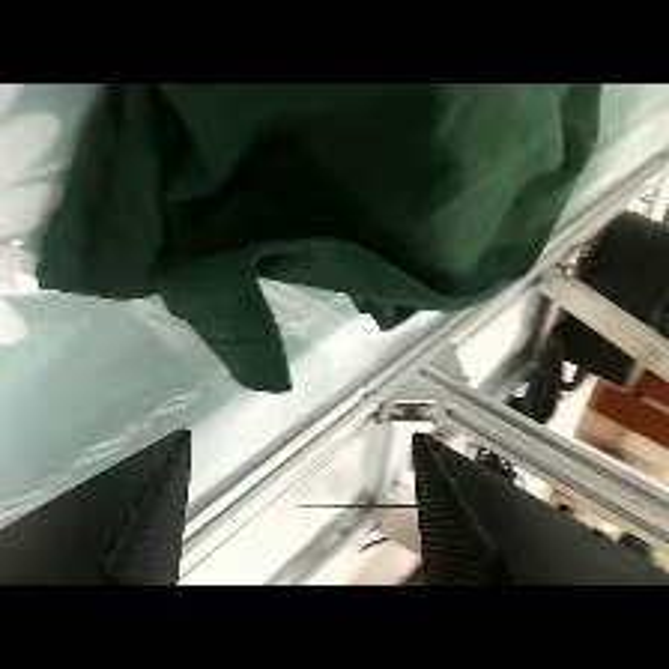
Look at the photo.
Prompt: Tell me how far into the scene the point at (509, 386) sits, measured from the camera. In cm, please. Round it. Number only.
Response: 64

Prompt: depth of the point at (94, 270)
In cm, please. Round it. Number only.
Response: 22

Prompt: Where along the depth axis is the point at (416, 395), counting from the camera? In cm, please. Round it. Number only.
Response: 42

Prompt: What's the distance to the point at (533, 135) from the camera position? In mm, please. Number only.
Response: 209

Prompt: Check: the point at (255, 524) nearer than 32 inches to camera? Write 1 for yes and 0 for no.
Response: 1

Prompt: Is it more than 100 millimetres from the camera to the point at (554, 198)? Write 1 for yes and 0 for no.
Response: 1

